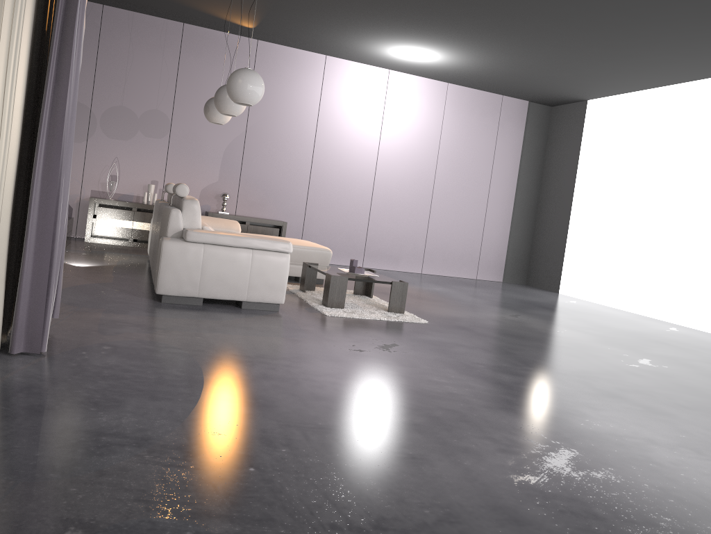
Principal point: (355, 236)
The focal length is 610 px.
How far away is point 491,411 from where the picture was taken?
280 centimetres

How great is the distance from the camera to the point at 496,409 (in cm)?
286

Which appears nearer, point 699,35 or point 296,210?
point 699,35

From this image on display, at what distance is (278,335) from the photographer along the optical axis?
380 cm

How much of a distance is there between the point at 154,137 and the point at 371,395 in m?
6.37

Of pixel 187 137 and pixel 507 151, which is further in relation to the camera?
pixel 507 151

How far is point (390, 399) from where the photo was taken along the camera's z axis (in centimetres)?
278

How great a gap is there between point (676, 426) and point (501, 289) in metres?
5.92

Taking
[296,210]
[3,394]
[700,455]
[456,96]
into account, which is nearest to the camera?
[3,394]

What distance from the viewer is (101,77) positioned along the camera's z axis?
25.9ft

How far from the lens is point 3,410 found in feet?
6.76

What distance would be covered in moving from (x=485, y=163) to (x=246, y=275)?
20.7 ft

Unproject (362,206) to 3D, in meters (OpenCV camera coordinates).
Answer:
(0.10, -0.46, 9.25)

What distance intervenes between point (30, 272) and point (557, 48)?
624 cm

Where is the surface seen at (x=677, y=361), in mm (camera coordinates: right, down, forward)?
(2519, 980, 4813)

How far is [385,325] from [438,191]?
530 centimetres

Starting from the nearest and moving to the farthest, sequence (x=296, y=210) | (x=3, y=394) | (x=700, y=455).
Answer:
1. (x=3, y=394)
2. (x=700, y=455)
3. (x=296, y=210)

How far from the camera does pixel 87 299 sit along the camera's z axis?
13.5 ft

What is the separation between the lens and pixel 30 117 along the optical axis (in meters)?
2.77

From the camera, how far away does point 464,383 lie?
325 centimetres

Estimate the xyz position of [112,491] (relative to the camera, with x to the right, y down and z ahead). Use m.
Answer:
(-0.64, 0.67, 1.63)

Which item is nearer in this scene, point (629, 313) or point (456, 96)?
point (629, 313)

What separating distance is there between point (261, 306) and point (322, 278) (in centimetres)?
206
